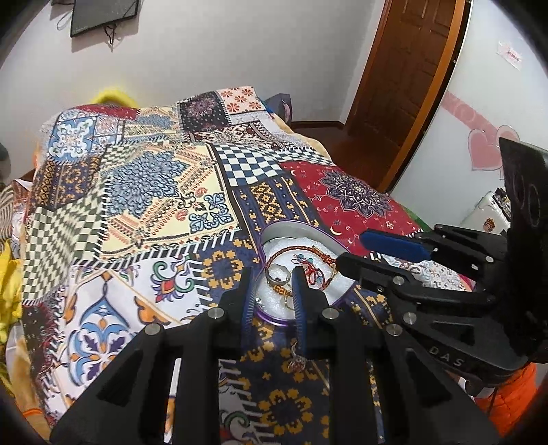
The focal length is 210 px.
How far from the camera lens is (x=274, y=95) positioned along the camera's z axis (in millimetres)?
1299

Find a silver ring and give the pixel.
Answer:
(277, 275)

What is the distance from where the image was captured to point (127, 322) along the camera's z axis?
131mm

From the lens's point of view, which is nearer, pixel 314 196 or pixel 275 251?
pixel 275 251

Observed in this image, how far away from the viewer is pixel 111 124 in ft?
1.17

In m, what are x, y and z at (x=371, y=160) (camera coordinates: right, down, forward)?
(0.908, -0.568, 1.775)

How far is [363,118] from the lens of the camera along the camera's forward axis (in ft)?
5.77

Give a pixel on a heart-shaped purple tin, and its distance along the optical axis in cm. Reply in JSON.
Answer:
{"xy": [337, 300], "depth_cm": 15.6}

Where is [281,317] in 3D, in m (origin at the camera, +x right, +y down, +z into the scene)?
(0.005, 0.074, 0.150)

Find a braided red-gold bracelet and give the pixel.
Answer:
[308,251]

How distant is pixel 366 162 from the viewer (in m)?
1.72

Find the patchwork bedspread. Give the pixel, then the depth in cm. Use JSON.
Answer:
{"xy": [154, 191], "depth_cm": 23.6}

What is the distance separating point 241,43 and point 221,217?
1355 mm

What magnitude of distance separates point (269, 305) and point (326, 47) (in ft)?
6.20

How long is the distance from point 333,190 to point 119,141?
477 millimetres

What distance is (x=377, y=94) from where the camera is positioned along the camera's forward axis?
59.49 inches

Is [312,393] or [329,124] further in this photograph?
[329,124]

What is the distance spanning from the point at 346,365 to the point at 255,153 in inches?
12.80

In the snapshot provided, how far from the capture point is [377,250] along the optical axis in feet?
0.50

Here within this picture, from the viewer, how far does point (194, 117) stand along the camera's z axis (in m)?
0.55

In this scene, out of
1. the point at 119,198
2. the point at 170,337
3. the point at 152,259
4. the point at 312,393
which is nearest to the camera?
the point at 170,337

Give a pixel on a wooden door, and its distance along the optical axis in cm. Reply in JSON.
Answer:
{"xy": [404, 79], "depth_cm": 120.2}
